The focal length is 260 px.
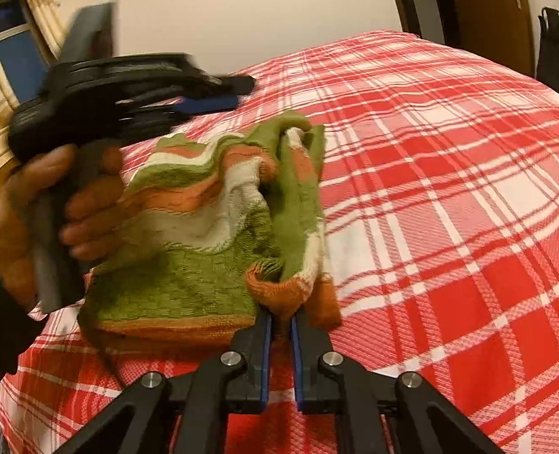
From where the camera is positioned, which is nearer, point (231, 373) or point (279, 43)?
point (231, 373)

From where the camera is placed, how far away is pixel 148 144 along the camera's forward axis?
0.595 metres

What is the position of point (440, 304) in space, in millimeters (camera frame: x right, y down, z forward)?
(85, 40, 112)

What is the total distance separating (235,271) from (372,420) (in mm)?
102

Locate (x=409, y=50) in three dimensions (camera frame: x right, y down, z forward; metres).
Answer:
(0.349, -0.483, 0.511)

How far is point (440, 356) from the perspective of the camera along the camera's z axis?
0.093 m

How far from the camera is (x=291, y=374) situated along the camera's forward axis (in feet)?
0.372

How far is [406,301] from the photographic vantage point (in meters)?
0.123

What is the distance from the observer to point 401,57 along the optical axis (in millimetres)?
472

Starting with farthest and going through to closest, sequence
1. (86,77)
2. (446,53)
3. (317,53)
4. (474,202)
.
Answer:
(317,53) > (446,53) > (474,202) > (86,77)

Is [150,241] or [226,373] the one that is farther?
[150,241]

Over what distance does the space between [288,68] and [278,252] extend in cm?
75.5

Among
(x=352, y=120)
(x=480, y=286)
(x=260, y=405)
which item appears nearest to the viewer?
(x=260, y=405)

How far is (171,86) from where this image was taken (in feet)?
0.425

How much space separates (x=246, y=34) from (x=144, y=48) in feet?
2.545

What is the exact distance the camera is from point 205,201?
0.174 meters

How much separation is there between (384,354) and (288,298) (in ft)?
0.189

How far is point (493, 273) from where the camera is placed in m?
0.107

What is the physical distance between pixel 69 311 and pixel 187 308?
0.230 meters

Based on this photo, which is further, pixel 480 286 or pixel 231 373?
pixel 480 286

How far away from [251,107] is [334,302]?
1.414 ft

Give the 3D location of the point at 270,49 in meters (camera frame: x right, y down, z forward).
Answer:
(-0.064, -1.356, 1.624)

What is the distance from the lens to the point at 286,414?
0.322ft
